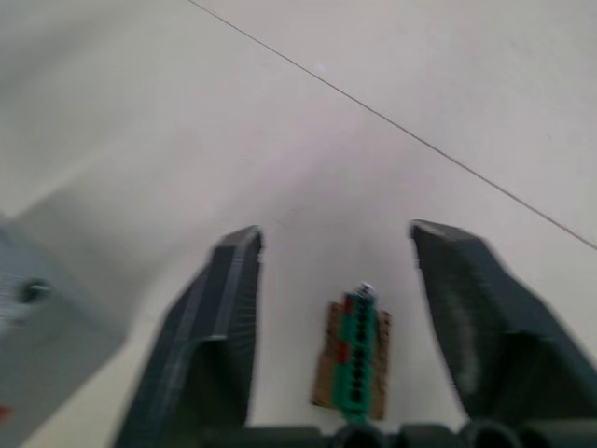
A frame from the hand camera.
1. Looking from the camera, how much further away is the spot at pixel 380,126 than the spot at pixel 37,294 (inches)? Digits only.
4.7
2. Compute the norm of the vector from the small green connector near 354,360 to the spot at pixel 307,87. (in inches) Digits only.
7.0
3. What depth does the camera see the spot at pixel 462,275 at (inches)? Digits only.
2.9
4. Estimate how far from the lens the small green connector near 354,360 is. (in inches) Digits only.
5.6
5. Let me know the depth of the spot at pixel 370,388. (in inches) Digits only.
5.4
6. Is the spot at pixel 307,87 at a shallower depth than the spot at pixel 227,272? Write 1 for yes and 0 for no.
0
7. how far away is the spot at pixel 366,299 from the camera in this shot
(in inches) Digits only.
6.2
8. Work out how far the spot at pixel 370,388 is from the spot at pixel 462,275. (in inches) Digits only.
3.3
